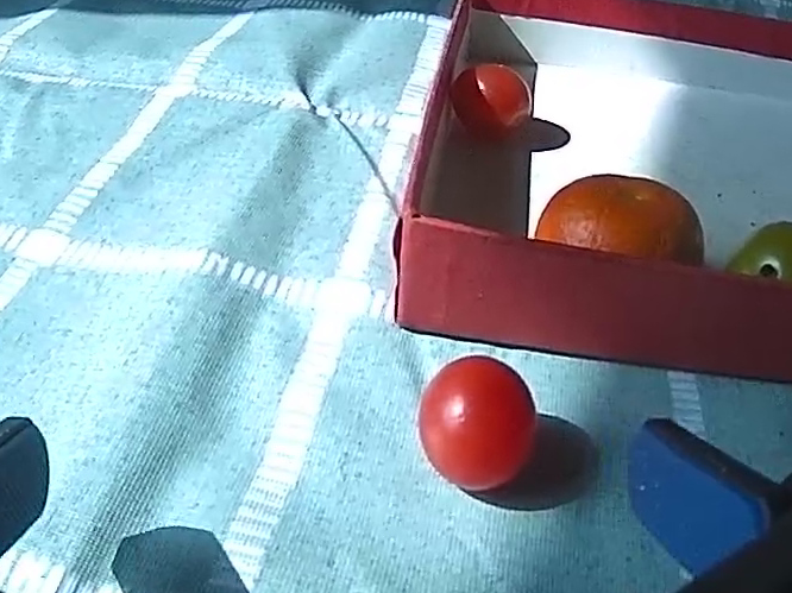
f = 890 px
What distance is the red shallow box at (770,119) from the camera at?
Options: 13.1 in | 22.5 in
13.1 in
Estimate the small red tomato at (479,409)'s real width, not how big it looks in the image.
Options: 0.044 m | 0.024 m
0.024 m
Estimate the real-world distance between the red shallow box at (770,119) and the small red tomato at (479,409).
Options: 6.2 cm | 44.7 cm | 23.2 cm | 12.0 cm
23.2 cm
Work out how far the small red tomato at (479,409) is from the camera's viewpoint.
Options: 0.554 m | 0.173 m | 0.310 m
0.173 m
